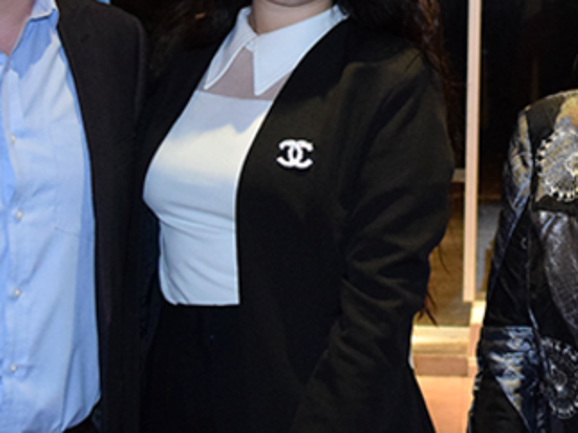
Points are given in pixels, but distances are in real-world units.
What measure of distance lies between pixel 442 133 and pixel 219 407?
54cm

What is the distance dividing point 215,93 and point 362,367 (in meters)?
0.52

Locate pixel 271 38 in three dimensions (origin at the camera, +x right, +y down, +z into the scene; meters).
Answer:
(-0.03, -0.29, 1.92)

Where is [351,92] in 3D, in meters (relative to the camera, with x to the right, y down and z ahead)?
(0.10, -0.19, 1.84)

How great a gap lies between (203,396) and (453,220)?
4.18m

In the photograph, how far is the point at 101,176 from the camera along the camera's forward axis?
1.93 m

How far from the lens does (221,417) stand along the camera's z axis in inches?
73.8

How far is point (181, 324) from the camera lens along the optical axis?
1921 millimetres

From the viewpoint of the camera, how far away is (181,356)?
6.30ft

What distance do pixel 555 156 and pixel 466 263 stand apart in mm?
4055

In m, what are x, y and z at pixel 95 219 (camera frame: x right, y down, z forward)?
(-0.30, 0.00, 1.92)

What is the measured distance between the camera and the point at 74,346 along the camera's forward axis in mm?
1966

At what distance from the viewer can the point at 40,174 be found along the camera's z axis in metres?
1.89

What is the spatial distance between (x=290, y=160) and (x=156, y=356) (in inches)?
16.1

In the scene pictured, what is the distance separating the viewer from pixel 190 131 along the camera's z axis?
1928mm

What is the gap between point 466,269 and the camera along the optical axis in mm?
5821

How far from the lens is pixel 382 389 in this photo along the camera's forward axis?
69.8 inches

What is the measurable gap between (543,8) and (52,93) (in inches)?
158
